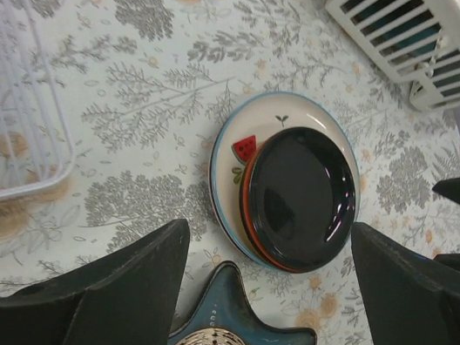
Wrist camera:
Is a rightward move of the black plate at 302,193 required to bring it in line with the stationary gripper?
1. Yes
2. No
2
As pictured, are the gripper fingers to the right or the left of the watermelon slice at 242,149?
1. right
2. left
1
